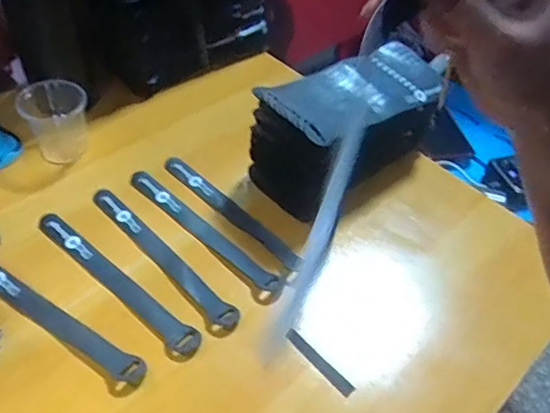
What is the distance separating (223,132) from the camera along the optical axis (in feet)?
1.910

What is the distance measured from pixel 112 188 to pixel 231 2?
32.5cm

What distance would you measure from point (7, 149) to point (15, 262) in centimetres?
16.6

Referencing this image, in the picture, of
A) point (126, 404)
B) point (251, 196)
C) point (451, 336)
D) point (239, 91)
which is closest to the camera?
point (126, 404)

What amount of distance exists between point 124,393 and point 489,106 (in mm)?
323

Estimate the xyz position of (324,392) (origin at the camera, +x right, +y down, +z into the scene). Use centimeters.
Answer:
(3.9, 14.6, 41.6)

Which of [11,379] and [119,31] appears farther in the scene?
[119,31]

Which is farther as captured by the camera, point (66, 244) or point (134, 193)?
point (134, 193)

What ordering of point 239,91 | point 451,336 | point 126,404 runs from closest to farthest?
point 126,404
point 451,336
point 239,91

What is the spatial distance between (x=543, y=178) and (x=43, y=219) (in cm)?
43.3

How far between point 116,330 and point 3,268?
0.401ft

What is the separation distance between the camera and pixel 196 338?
1.415 ft

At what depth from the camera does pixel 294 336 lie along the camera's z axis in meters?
0.442

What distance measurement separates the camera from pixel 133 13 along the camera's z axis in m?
0.606

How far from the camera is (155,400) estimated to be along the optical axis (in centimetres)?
39.7

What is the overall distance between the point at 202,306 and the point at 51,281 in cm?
13.4

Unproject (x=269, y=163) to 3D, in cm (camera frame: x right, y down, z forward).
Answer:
(-0.6, -4.2, 52.6)

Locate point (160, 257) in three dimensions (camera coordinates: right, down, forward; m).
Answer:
(-0.106, 0.047, 0.490)

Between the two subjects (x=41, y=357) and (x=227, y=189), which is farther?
(x=227, y=189)

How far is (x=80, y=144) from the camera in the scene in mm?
585

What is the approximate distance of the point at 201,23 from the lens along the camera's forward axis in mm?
685

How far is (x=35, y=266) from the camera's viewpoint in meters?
0.473

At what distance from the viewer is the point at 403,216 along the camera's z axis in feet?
1.860
